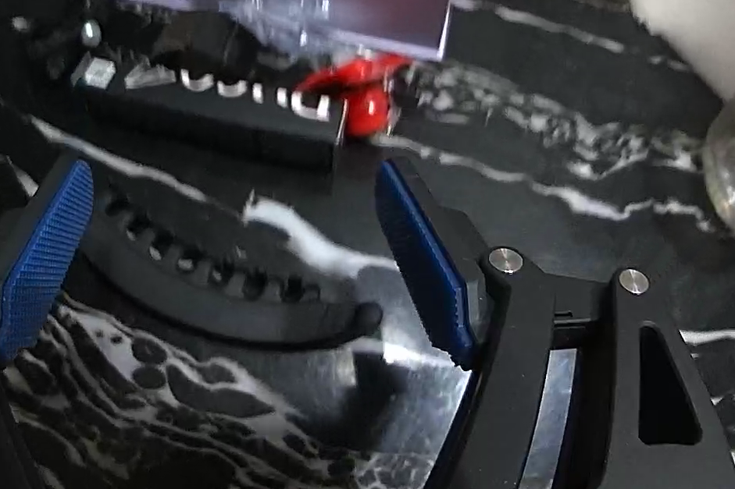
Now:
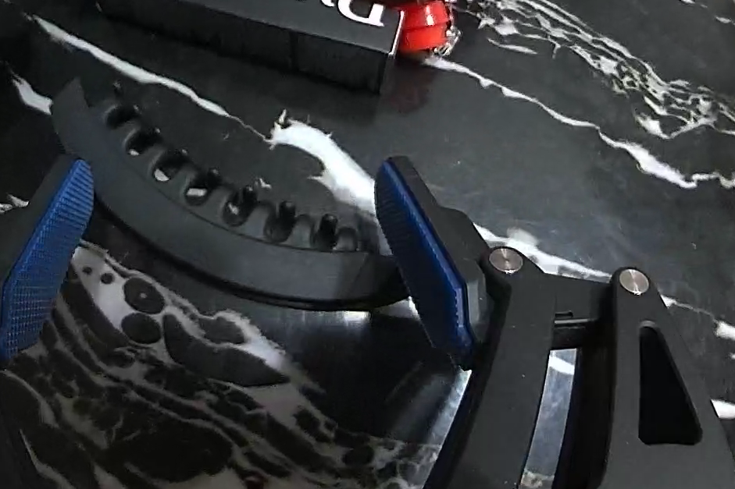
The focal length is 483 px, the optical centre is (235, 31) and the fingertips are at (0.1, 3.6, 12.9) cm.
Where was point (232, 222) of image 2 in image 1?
[216, 285]
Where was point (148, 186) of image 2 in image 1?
[144, 261]
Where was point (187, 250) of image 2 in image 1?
[180, 310]
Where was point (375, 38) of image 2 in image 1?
[322, 130]
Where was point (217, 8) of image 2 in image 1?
[190, 111]
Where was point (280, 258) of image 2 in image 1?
[258, 311]
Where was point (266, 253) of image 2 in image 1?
[246, 308]
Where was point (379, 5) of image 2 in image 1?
[326, 96]
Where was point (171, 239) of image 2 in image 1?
[167, 303]
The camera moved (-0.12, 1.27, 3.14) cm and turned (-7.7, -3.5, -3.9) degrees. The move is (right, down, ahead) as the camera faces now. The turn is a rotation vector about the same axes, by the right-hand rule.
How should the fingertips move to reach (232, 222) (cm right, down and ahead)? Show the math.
Same point in image 1: (216, 285)
Lens distortion: too large to triangulate
Depth by eye ≈ 12.5 cm
Right of the camera ≈ -0.1 cm
Down from the camera ≈ 5.2 cm
Offset = (right, down, depth) - fingertips = (-0.1, 5.2, 12.5) - (0.1, 3.6, 12.9) = (-0.2, 1.6, -0.4) cm
Between the fingers? maybe
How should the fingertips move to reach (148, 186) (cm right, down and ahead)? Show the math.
Same point in image 1: (144, 261)
Lens distortion: too large to triangulate
Depth by eye ≈ 13.0 cm
Right of the camera ≈ -2.5 cm
Down from the camera ≈ 4.4 cm
Offset = (right, down, depth) - fingertips = (-2.5, 4.4, 13.0) - (0.1, 3.6, 12.9) = (-2.6, 0.8, 0.1) cm
Between the fingers? maybe
